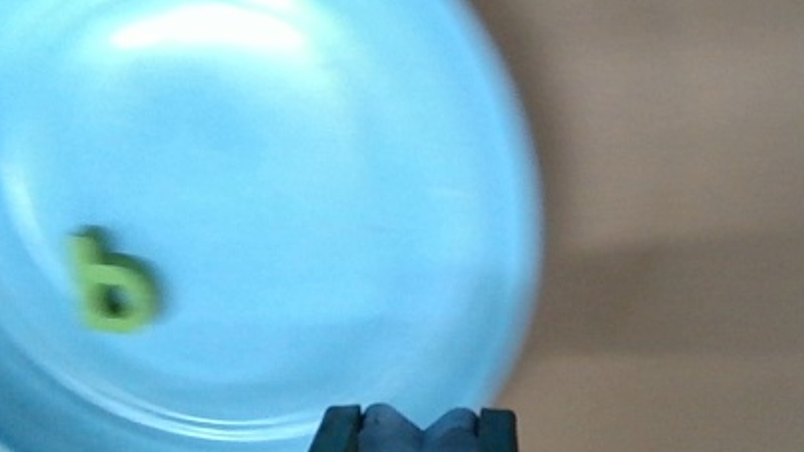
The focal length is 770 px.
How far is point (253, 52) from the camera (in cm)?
21.0
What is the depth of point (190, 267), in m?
0.23
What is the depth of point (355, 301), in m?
0.23
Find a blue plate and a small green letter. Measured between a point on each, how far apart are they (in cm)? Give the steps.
Blue plate: pixel (184, 162), depth ≈ 22.2 cm
Small green letter: pixel (116, 281), depth ≈ 22.8 cm
Offset across the image ≈ 4.2 cm
Depth offset = 22.8 − 22.2 = 0.6 cm
Distance = √(offset across the image² + depth offset²) = √(4.2² + 0.6²) = 4.2 cm
